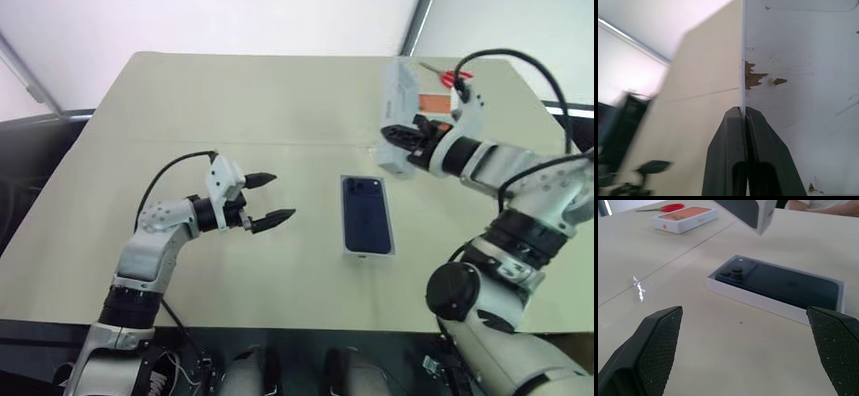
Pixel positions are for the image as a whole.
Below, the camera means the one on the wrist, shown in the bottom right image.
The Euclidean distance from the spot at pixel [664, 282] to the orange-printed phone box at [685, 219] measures 242mm.
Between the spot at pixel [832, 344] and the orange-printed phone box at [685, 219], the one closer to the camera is the spot at pixel [832, 344].
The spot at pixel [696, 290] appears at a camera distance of 260mm.
